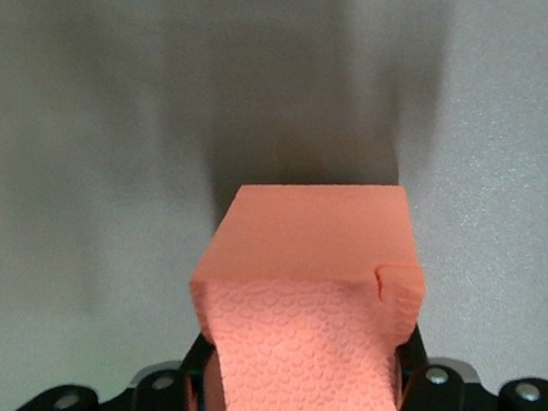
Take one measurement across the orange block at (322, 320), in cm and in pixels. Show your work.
Real size ≈ 5.4 cm
Edges: (199, 320), (415, 320)
Size in the image = 415 − 199 = 216 px
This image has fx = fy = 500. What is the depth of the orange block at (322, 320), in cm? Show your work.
Distance from the camera = focal length × real size / size in the image = 500 × 5.4 / 216 = 12.5 cm
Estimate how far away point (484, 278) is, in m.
0.199
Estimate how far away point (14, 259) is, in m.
0.210
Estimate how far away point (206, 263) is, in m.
0.127
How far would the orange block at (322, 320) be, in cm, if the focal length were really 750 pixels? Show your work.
Distance from the camera = focal length × real size / size in the image = 750 × 5.4 / 216 = 18.8 cm
